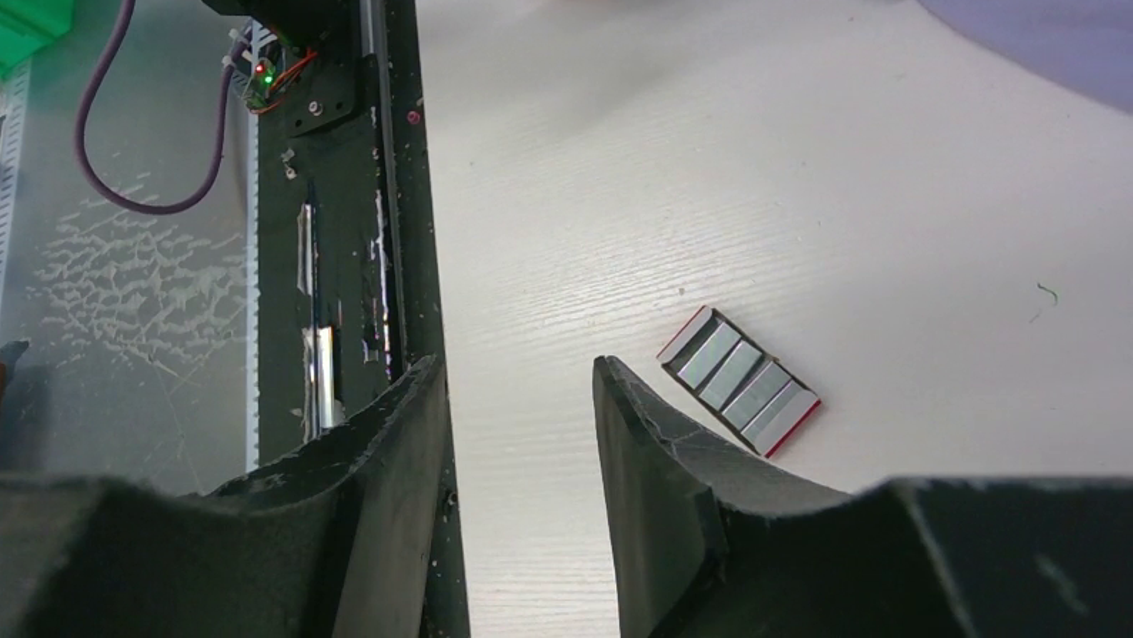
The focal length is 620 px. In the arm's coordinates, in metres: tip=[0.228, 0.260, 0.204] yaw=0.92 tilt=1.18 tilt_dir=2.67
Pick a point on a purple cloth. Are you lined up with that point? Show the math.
Purple cloth: pixel (1038, 3)
Spot straight below the gripper: (668, 415)
Offset right in the image ≈ 0.179 m
Offset up in the image ≈ 0.173 m
Image right, in the arm's axes = (cos(yaw), sin(yaw)) = (cos(0.92), sin(0.92)) = (0.606, 0.796)
Image up, in the arm's axes = (-sin(yaw), cos(yaw)) = (-0.796, 0.606)
Move = offset right * image right + offset up * image up = 0.179 * (0.606, 0.796) + 0.173 * (-0.796, 0.606) = (-0.029, 0.247) m
Target = tip + move = (0.228, 0.260) + (-0.029, 0.247) = (0.199, 0.507) m
Length of the move = sqrt((-0.029)^2 + 0.247^2) = 0.249 m
Lined up (within 0.02 m)? 0.249 >= 0.02, so no
